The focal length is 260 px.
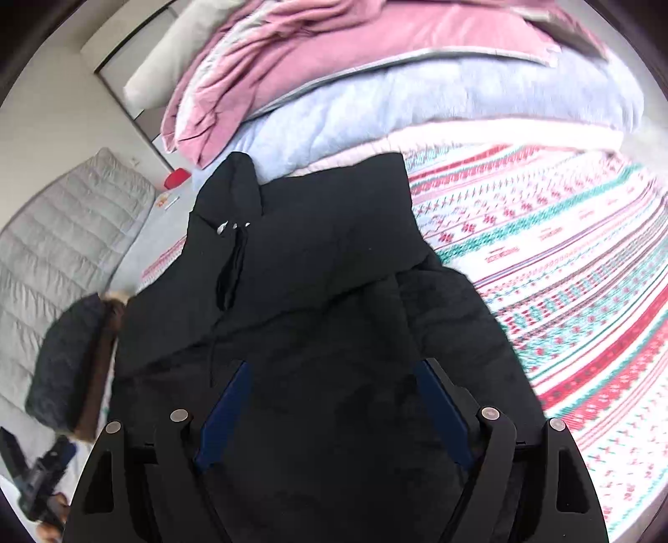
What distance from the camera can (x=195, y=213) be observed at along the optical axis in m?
0.449

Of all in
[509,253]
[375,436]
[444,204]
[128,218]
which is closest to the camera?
[375,436]

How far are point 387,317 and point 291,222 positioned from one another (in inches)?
7.44

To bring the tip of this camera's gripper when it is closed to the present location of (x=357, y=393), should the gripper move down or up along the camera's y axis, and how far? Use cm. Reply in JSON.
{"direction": "down", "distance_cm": 4.3}

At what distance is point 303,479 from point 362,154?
45.6cm

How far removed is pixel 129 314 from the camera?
1.281 feet

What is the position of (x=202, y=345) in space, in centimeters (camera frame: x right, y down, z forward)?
(-16.7, 6.9, 28.9)

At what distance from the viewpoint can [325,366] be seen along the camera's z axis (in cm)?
21.5

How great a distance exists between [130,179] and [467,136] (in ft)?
5.728

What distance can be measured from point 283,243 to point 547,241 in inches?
11.98

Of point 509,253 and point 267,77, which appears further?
point 267,77

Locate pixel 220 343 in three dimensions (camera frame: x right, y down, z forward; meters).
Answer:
(-0.137, 0.063, 0.281)

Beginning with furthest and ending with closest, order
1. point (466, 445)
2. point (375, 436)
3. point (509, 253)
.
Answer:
point (509, 253) > point (375, 436) > point (466, 445)

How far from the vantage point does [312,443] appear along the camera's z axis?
178 millimetres

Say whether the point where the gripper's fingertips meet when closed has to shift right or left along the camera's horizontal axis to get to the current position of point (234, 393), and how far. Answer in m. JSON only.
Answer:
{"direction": "left", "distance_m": 0.041}

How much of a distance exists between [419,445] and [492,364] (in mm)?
75

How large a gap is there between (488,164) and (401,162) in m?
0.138

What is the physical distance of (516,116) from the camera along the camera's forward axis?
257 millimetres

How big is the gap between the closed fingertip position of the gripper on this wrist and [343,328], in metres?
0.096

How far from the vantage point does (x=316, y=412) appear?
19.4 centimetres

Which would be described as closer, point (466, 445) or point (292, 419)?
point (466, 445)

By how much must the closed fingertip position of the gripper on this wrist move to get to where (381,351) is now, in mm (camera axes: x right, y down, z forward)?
(35, 12, 68)

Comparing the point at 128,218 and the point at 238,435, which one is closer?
the point at 238,435

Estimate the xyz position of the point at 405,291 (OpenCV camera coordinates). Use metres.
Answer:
(0.057, 0.001, 0.208)

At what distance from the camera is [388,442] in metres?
0.157

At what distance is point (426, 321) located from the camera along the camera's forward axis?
7.27 inches

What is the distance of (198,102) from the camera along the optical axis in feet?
1.081
